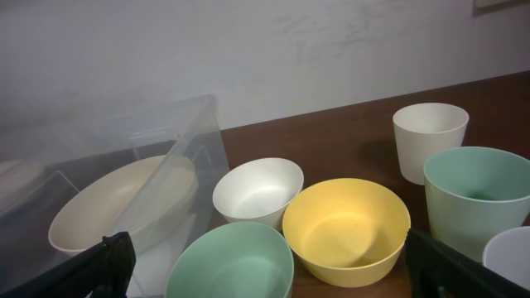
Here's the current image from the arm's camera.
From the camera's view, compared with the green bowl seen at column 234, row 265, is the yellow bowl seen at column 346, row 218 right or left? right
Which direction, right or left, takes the gripper closer to the white bowl seen at column 254, row 191? left
The yellow bowl seen at column 346, row 218 won't move. To reach it, does the green bowl seen at column 234, row 265 go up or down in the image? up
Which is it in the photo: is the green bowl seen at column 234, row 265 up or down from the white bowl seen at column 254, row 191? down
